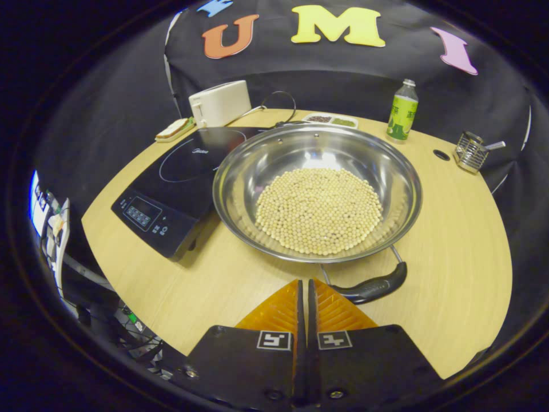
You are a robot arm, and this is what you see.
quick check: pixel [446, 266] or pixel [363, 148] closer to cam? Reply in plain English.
Should be pixel [446, 266].

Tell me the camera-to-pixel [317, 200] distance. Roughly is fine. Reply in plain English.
Estimated at 10 in.

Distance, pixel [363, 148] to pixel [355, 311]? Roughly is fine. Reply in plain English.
About 11 in apart.

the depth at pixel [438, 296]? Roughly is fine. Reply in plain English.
Approximately 5 in.

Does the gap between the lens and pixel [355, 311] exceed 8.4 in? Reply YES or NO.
NO

